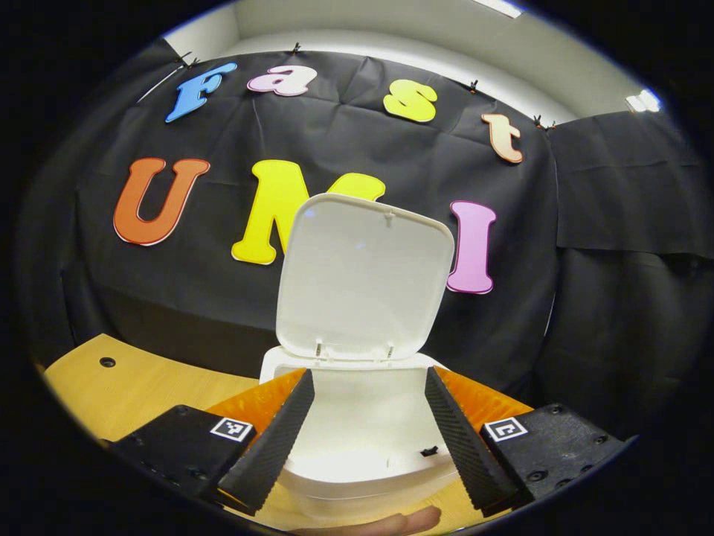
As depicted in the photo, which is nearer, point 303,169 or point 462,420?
point 462,420

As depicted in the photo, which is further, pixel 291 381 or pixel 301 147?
pixel 301 147

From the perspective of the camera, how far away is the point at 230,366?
1.523ft

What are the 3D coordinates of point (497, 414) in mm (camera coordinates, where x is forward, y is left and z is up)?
(74, -63, -76)

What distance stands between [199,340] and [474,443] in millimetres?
583

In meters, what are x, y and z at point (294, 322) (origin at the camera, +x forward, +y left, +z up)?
(0.232, 0.064, -0.063)

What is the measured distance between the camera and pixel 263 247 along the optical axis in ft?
1.678

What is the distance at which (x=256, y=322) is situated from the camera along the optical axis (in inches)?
19.03

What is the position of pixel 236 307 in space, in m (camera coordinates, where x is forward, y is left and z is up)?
(0.477, 0.273, -0.098)

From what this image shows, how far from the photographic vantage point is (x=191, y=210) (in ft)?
1.513

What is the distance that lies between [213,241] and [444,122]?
0.836m

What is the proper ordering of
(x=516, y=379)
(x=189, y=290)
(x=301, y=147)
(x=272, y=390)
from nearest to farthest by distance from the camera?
(x=272, y=390)
(x=189, y=290)
(x=301, y=147)
(x=516, y=379)

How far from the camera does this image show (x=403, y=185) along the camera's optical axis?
60.9cm

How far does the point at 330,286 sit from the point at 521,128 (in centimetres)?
105.2

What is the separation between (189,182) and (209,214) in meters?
0.130

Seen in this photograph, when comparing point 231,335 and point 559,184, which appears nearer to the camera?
point 231,335

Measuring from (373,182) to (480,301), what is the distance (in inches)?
20.07

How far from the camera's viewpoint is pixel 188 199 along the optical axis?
0.458 meters

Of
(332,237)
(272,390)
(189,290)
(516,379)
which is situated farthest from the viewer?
(516,379)

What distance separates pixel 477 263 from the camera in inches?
24.83

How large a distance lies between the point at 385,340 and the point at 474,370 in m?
0.598

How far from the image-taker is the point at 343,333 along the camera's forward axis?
0.244m

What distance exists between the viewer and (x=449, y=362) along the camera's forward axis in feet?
2.185
